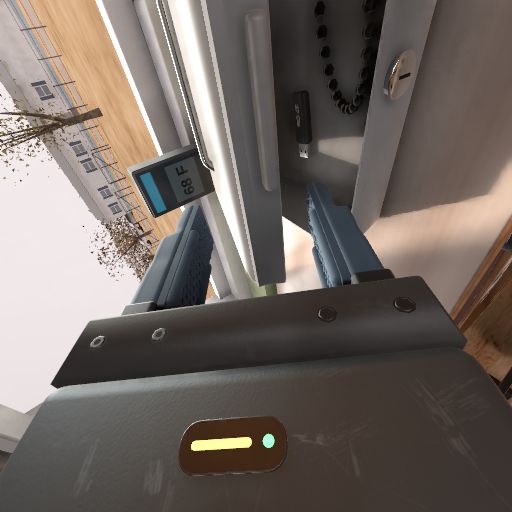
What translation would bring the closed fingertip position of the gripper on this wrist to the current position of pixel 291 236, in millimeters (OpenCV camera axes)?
(53, -5, 227)

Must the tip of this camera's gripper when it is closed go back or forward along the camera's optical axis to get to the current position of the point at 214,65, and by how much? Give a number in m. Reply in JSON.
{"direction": "back", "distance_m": 0.052}

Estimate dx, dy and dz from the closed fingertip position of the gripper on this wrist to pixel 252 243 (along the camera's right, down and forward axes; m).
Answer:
(-0.002, 0.016, 0.012)

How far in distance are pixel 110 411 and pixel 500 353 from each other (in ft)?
4.891

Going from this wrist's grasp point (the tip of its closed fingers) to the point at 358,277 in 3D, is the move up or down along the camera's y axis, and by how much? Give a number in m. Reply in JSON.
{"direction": "down", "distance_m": 0.031}

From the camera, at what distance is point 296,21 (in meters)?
0.199

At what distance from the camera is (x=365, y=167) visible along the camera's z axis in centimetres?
16.3

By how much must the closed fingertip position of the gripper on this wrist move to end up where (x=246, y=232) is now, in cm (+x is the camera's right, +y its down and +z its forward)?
(-0.6, 0.9, 0.8)

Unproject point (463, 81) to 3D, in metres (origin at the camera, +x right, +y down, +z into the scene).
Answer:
(0.115, -0.097, 0.140)

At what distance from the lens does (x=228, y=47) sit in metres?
0.095

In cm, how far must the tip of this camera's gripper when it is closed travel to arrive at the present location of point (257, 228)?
0.9

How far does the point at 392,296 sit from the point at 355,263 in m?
0.025

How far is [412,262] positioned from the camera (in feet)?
0.740

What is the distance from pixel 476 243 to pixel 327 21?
0.618ft

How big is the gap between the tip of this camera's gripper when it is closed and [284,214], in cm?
12.0

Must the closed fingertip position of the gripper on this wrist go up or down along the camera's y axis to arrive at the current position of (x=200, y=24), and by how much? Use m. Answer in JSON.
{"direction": "up", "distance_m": 0.060}

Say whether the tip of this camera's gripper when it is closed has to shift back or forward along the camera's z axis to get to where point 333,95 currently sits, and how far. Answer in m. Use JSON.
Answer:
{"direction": "forward", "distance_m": 0.044}

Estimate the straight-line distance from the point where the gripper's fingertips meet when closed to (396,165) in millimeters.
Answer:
125

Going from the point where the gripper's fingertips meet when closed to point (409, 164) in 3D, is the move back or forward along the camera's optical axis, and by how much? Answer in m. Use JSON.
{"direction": "forward", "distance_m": 0.034}

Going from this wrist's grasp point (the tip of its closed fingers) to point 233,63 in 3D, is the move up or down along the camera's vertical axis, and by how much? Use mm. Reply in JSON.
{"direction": "up", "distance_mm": 51}
